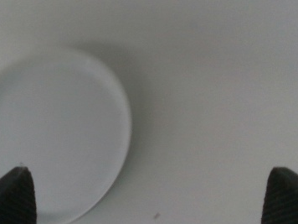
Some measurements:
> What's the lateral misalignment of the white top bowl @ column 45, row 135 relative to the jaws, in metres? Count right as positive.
-0.101
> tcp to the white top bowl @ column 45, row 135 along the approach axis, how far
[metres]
0.284
